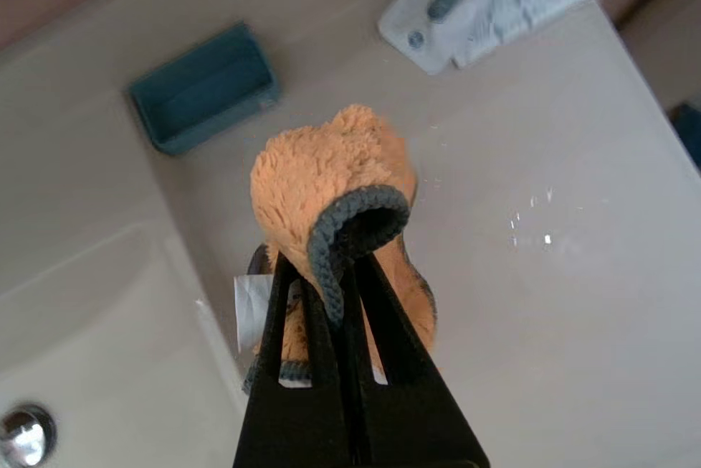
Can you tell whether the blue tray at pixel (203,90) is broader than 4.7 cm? yes
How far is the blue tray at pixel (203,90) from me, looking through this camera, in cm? 40.6 cm
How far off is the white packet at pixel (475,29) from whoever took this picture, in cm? 37.5 cm
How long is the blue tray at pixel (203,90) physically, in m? 0.124 m
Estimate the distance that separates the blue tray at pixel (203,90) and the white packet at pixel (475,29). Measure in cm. 23.7 cm
